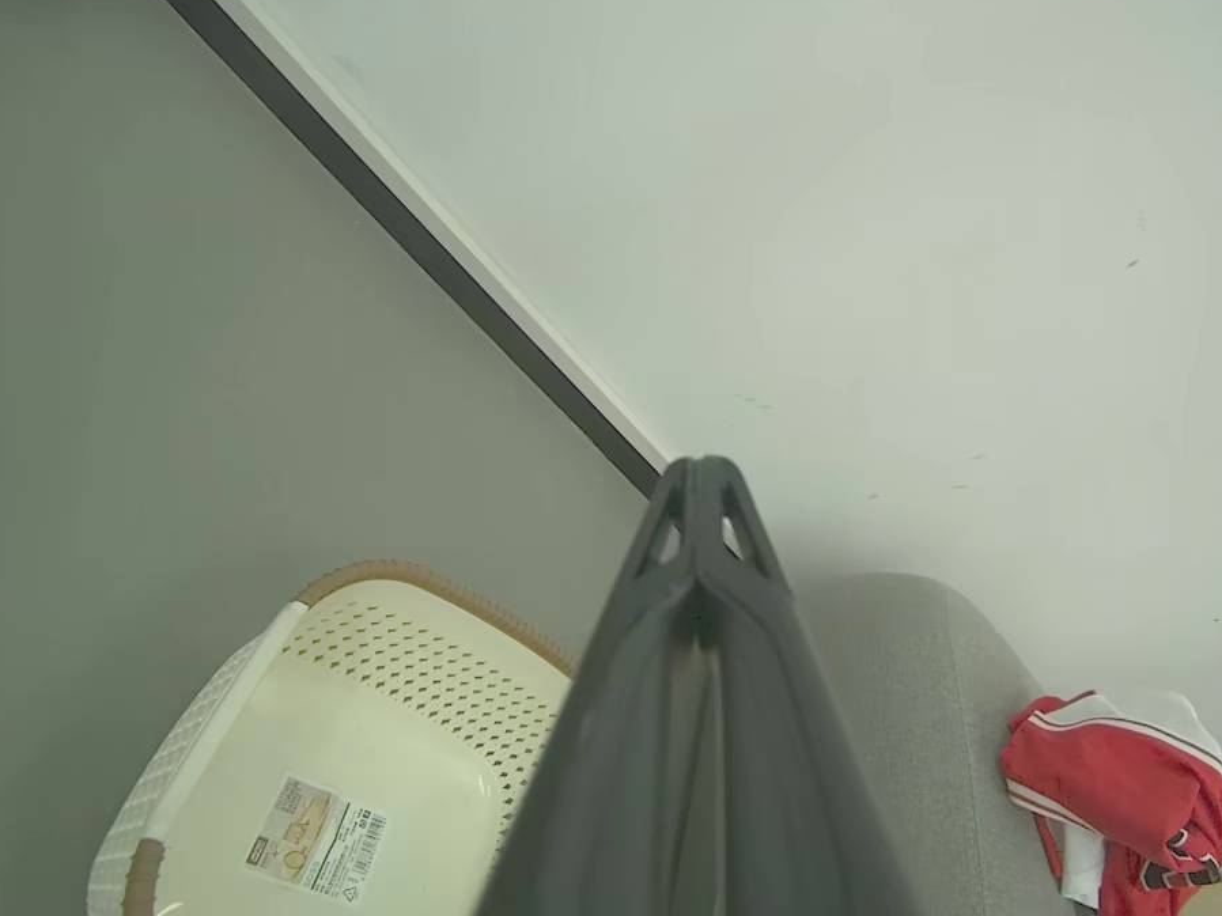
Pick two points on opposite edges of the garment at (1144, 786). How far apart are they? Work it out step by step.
Real span ≈ 15.9 cm
Edges: (1042, 841), (1218, 747)
Span in the image = √((1218 − 1042)² + (841 − 747)²) = 200 px
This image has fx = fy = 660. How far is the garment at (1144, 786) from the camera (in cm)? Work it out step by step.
Depth = focal length × real span / span in the image = 660 × 15.9 / 200 = 52.5 cm
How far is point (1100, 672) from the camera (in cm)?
92.9
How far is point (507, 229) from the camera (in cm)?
64.3
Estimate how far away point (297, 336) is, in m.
0.561
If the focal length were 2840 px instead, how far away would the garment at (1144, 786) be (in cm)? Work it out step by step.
Depth = focal length × real span / span in the image = 2840 × 15.9 / 200 = 225.8 cm
